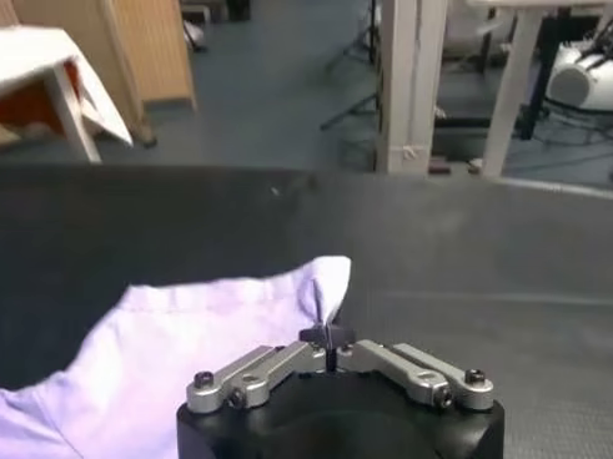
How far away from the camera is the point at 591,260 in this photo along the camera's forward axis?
27.7 cm

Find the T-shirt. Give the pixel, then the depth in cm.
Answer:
(215, 337), 25.8 cm

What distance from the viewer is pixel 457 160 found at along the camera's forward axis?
1.93 metres

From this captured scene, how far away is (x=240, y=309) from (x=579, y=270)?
0.23 m

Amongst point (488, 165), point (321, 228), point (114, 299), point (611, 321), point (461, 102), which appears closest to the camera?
point (611, 321)

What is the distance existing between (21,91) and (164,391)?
3.584ft

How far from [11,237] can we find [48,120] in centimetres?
90.1

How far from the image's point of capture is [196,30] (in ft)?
12.60

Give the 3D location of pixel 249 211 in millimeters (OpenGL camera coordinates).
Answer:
(-48, 15, -343)

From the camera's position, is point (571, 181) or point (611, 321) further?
point (571, 181)

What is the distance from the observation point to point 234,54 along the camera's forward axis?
349.1cm

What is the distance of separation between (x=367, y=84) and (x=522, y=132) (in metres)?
1.12

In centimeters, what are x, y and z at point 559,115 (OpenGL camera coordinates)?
(137.8, 62.0, -222.6)

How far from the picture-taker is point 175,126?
2.43m

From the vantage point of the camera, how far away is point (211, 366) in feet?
0.81

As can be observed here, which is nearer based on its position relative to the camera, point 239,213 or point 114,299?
point 114,299

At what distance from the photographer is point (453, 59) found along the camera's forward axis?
303.0 cm

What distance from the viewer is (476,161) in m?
1.90
